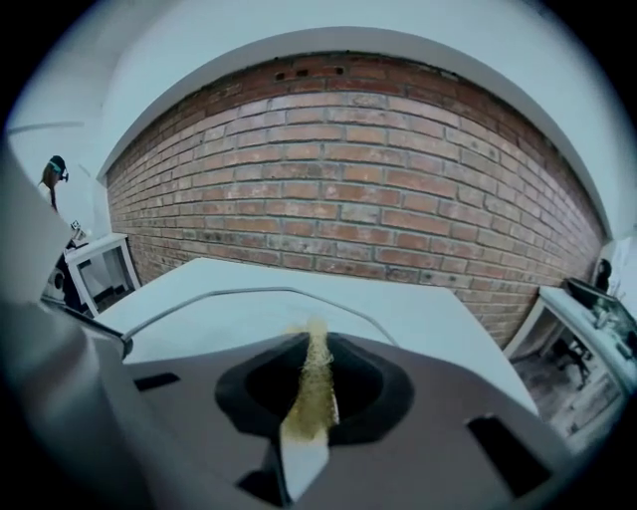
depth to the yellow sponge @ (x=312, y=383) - 8.7 cm
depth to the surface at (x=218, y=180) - 46.4 cm
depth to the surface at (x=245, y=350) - 7.0 cm
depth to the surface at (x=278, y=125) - 37.2 cm
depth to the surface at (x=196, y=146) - 42.8 cm
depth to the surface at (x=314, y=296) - 31.1 cm
